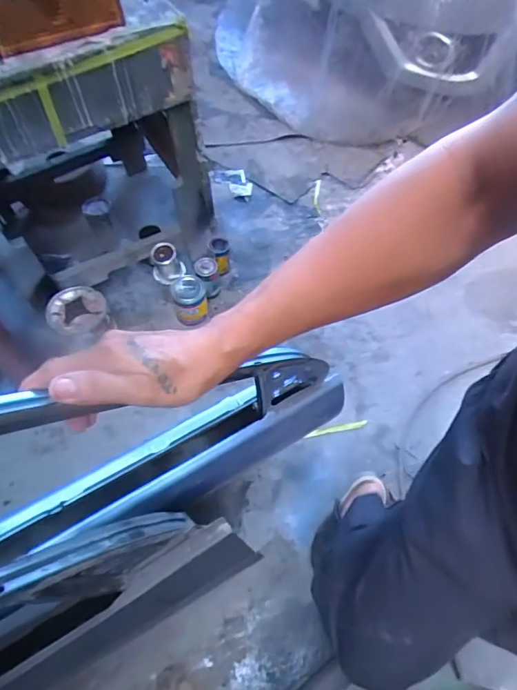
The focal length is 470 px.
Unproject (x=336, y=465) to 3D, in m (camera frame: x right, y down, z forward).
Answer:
(0.213, 0.327, 1.273)

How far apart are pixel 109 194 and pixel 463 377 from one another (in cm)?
142.8

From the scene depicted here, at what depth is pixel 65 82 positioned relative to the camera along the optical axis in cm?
91.3

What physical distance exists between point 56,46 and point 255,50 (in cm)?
142.9

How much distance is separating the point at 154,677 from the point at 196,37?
255.7 cm

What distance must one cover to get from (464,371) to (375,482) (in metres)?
0.562

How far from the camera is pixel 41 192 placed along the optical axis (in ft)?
5.468

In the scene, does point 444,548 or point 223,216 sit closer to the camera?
point 444,548

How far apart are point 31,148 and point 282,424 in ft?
2.583

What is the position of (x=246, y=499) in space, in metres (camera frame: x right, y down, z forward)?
(-0.032, 0.404, 1.224)

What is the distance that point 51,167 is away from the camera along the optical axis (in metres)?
1.609

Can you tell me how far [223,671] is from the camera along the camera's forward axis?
1.056m

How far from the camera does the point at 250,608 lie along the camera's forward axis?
1116 millimetres

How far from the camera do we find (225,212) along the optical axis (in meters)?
1.719

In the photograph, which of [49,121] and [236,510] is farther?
[236,510]

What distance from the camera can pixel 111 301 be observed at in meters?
1.515

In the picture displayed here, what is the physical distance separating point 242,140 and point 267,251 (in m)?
0.580

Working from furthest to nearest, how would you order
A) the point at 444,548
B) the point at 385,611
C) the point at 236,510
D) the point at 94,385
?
the point at 236,510 → the point at 385,611 → the point at 444,548 → the point at 94,385

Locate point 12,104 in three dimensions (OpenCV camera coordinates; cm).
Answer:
(-46.6, -45.5, 88.6)

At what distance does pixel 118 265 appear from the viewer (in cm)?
145.8

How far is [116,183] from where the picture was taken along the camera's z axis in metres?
1.795

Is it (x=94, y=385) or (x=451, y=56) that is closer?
(x=94, y=385)

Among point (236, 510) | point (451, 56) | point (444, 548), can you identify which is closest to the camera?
point (444, 548)
